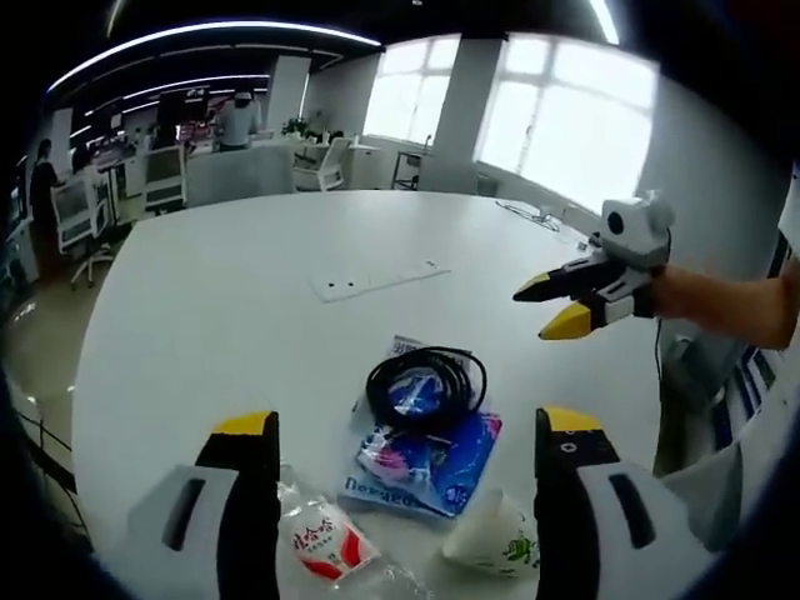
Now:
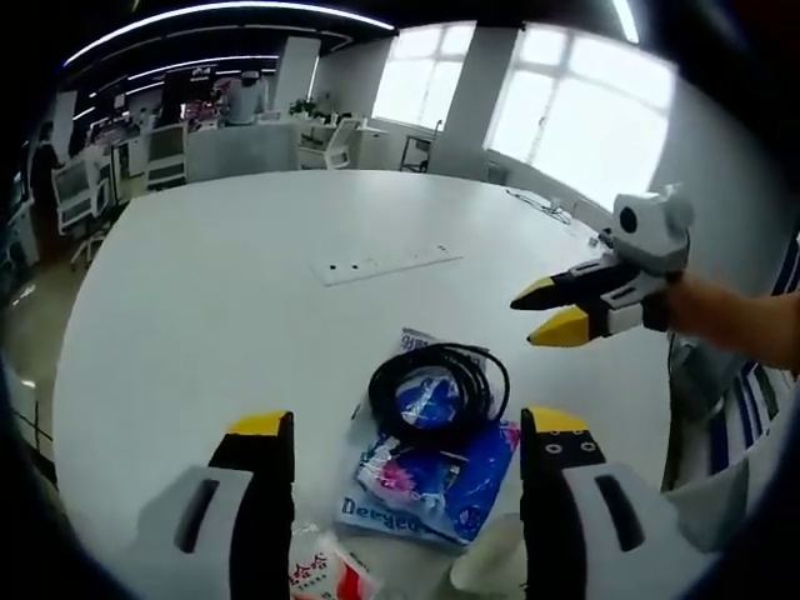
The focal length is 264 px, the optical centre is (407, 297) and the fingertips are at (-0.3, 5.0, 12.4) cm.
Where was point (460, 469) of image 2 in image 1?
[447, 452]
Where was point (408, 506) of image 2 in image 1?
[402, 484]
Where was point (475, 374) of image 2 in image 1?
[458, 373]
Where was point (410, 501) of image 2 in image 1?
[404, 479]
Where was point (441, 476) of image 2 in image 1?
[429, 456]
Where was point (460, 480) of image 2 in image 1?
[447, 462]
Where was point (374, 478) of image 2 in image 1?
[372, 460]
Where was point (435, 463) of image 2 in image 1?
[424, 447]
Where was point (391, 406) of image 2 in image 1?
[385, 400]
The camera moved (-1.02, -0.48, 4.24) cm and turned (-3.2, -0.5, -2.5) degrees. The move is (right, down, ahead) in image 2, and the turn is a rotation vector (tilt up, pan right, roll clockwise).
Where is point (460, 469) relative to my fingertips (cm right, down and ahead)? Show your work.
In image 1: (447, 452)
Lens distortion: too large to triangulate
Estimated depth ~ 17.5 cm
Right of the camera ~ 4.3 cm
Down from the camera ~ 13.8 cm
From the fingertips = (right, down, depth) - fingertips = (4.3, 13.8, 17.5) - (-0.3, 5.0, 12.4) = (4.6, 8.8, 5.1) cm
If I closed now, would that point be between the fingertips? no
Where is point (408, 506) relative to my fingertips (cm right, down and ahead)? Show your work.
In image 1: (402, 484)
Lens distortion: too large to triangulate
Estimated depth ~ 14.0 cm
Right of the camera ~ 0.1 cm
Down from the camera ~ 14.5 cm
From the fingertips = (right, down, depth) - fingertips = (0.1, 14.5, 14.0) - (-0.3, 5.0, 12.4) = (0.4, 9.5, 1.6) cm
If I closed now, would that point be between the fingertips? no
